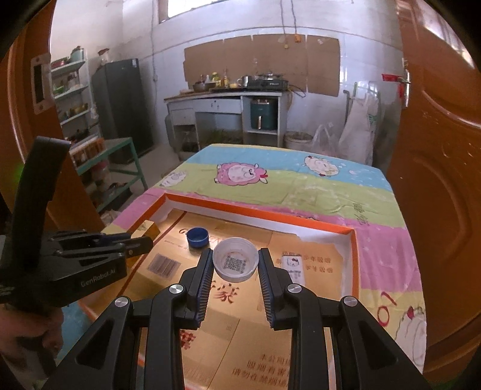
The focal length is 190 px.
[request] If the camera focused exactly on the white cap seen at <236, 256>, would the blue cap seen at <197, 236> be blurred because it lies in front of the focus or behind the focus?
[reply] behind the focus
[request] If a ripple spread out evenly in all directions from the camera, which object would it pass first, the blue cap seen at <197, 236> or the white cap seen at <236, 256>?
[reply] the white cap
